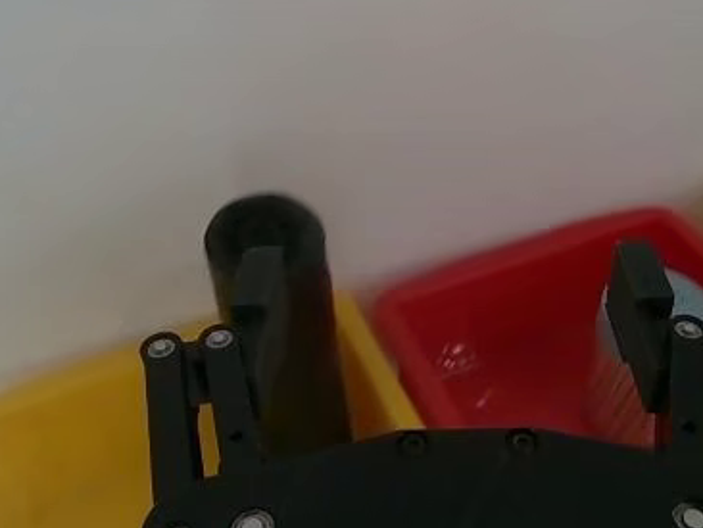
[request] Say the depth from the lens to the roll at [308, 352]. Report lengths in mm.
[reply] 282
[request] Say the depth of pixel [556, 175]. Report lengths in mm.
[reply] 384
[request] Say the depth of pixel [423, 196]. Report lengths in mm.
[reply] 360
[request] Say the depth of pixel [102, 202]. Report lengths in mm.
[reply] 320
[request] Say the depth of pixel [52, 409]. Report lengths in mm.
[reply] 354
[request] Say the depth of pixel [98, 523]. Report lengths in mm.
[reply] 374
